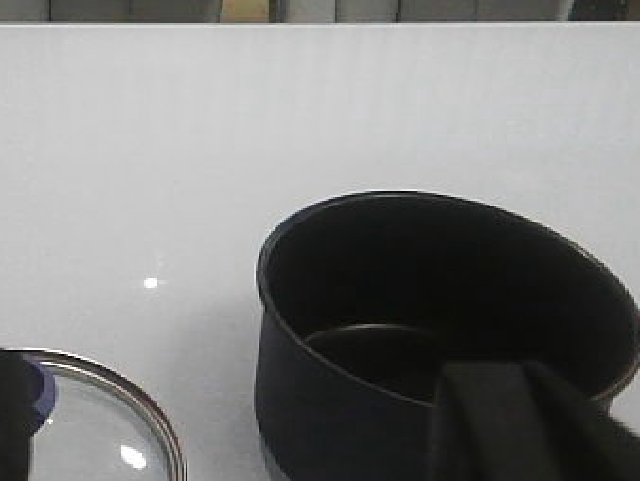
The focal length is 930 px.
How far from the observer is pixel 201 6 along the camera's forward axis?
50.22 inches

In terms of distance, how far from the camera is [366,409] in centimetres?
36.6

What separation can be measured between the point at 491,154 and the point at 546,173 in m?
0.045

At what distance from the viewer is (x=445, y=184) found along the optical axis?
69.8 centimetres

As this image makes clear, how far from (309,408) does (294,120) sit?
409 mm

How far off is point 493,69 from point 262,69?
8.95 inches

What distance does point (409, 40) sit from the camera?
948 millimetres

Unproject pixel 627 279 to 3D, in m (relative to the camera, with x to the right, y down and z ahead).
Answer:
(0.194, 0.024, 0.616)

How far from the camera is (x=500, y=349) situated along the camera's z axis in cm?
50.5

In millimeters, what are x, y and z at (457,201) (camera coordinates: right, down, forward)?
(70, -20, 483)

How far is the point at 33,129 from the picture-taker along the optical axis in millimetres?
691

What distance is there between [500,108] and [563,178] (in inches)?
4.80

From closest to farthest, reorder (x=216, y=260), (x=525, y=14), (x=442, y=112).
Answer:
1. (x=216, y=260)
2. (x=442, y=112)
3. (x=525, y=14)

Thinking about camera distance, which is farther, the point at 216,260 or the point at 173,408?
the point at 216,260

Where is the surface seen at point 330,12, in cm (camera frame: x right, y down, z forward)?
(1.5, -33.7, 136.5)

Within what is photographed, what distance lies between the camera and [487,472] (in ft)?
0.316

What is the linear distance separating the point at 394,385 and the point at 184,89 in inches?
15.32

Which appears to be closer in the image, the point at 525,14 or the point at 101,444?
the point at 101,444

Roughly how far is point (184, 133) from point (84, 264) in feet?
0.638

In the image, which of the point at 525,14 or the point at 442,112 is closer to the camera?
the point at 442,112

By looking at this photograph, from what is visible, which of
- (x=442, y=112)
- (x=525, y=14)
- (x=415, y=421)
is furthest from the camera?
(x=525, y=14)

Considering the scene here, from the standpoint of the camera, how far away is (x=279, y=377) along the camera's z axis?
402 mm

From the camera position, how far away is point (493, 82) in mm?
874
